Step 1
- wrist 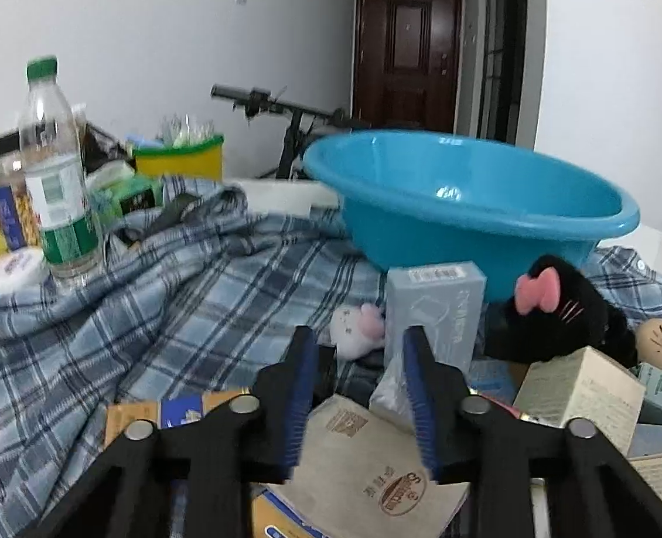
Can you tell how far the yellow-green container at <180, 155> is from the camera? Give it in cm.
approx. 45.5 centimeters

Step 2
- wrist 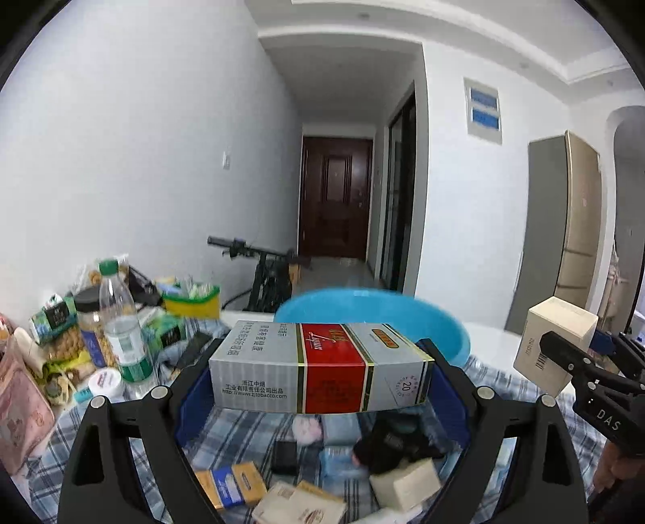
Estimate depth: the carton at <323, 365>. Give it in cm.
approx. 8.3 centimeters

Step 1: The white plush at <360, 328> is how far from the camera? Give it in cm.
approx. 23.2 centimeters

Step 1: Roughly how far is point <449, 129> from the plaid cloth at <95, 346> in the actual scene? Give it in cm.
approx. 424.1 centimeters

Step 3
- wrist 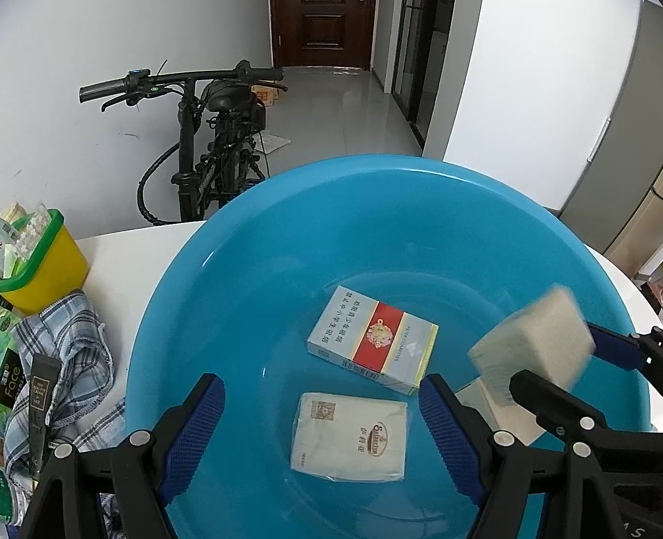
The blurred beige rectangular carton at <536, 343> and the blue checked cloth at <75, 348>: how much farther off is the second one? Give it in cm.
approx. 5.2 centimeters

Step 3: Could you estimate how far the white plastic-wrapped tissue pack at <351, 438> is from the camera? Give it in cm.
approx. 16.5 centimeters

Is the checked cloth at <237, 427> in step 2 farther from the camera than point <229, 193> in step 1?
no

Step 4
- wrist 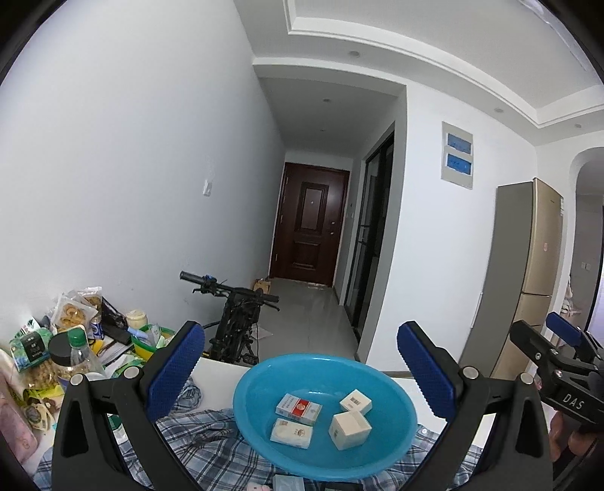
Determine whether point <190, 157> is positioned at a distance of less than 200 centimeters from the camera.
yes

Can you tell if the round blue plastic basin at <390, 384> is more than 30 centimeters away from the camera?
yes

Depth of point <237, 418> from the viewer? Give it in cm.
approx. 28.7 centimeters

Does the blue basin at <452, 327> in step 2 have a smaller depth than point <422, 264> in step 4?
yes

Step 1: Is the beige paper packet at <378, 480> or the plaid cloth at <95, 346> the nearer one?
the beige paper packet

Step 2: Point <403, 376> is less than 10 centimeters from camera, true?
yes

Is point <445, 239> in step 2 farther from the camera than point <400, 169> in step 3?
yes

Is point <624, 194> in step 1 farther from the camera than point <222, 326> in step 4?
no

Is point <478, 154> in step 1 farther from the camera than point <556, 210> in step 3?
no

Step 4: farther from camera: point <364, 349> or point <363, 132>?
point <363, 132>

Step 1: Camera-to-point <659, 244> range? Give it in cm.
approx. 39.2 centimeters

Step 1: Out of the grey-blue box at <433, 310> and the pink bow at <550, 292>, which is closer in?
the pink bow

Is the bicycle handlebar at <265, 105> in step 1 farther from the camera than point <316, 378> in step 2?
yes

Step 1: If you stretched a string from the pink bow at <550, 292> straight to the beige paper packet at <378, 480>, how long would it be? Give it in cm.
approx. 10.8 centimeters

